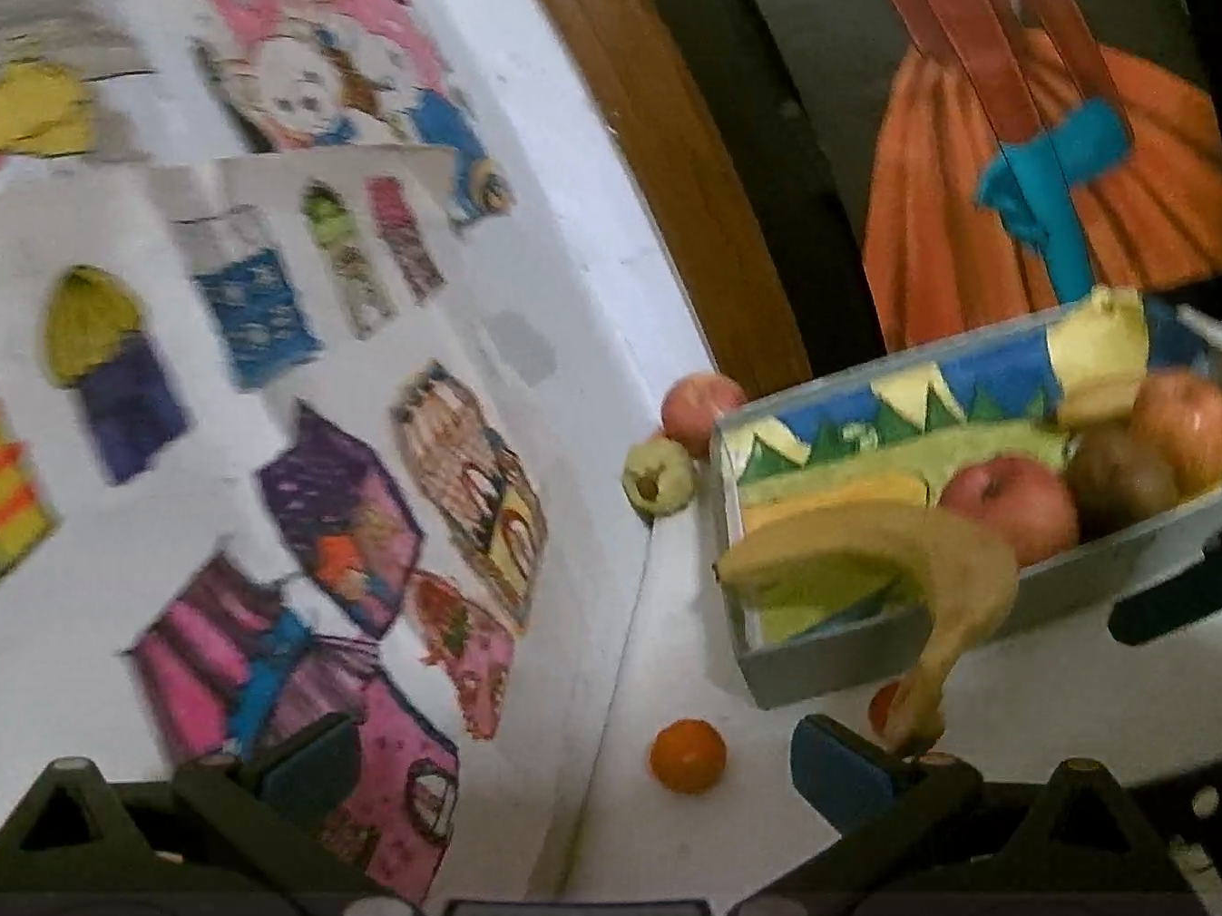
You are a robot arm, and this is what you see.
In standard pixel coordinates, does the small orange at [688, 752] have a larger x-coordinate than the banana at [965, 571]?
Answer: No
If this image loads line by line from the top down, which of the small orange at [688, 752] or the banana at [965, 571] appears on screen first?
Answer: The banana
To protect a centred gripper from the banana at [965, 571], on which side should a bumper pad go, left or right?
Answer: Right
